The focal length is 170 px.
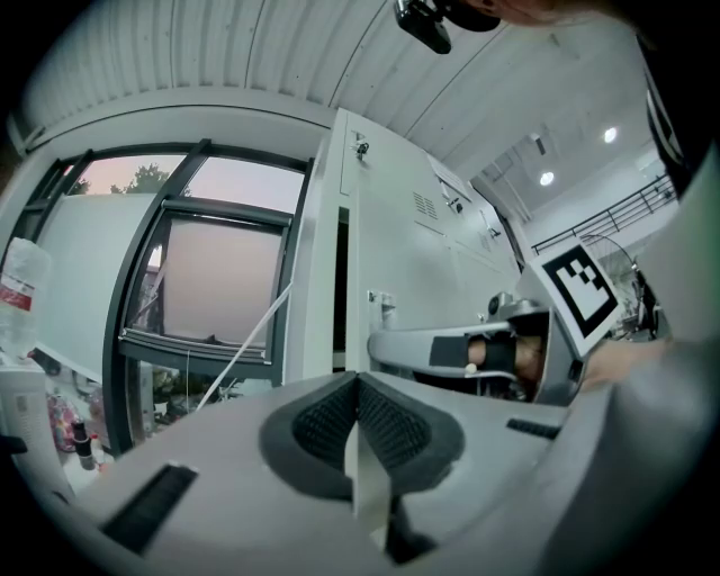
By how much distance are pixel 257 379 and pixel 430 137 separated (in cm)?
230.2

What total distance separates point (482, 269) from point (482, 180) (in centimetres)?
474.5

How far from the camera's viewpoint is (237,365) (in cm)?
66.4

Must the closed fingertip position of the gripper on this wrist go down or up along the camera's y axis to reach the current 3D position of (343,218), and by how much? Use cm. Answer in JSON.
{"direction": "up", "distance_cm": 16.2}

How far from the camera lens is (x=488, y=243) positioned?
0.500m

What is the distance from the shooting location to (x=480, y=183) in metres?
3.361

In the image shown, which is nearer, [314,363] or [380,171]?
[314,363]

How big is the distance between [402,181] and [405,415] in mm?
431

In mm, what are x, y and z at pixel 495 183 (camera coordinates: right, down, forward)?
(3768, -2888, 3511)

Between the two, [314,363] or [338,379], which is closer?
[338,379]

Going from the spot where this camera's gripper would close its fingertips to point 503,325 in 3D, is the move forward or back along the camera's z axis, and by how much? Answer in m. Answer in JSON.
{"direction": "back", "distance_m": 0.029}

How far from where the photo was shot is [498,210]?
4079 millimetres

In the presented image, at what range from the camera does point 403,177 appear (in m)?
0.367

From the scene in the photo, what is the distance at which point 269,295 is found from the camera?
922 mm

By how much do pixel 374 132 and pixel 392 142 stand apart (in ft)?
0.209

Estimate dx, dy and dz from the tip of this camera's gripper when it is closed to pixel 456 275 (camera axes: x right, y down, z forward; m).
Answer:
(0.189, -0.080, 0.207)

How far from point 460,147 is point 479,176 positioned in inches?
123.11

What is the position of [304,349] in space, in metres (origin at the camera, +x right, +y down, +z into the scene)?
(-0.056, 0.063, 0.163)

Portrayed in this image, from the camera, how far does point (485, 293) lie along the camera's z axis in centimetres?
37.1

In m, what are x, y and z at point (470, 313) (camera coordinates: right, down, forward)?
(0.222, 0.051, 0.302)

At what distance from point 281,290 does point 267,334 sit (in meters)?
0.236

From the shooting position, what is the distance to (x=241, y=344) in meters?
0.824

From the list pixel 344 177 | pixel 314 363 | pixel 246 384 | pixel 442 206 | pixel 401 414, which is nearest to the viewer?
pixel 401 414

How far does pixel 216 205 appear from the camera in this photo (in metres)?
0.765

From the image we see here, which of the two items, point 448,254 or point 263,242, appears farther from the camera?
point 263,242

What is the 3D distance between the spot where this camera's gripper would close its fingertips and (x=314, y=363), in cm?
7.9

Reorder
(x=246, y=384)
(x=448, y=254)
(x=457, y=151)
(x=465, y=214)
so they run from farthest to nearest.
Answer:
1. (x=457, y=151)
2. (x=246, y=384)
3. (x=465, y=214)
4. (x=448, y=254)
